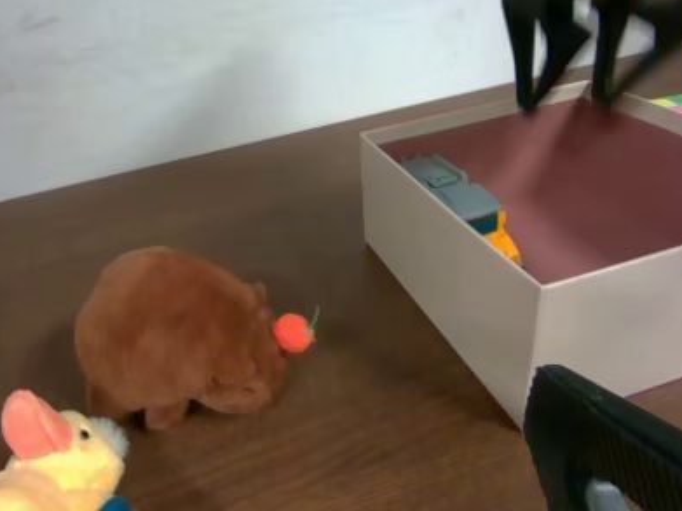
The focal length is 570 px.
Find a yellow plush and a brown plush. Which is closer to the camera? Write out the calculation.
Yellow plush: pixel (61, 473), depth ≈ 24.1 cm
Brown plush: pixel (175, 321), depth ≈ 28.3 cm
Compare the depths: 24.1 < 28.3
Answer: yellow plush
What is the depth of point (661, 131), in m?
0.391
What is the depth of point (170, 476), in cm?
28.4
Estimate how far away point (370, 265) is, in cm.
41.7
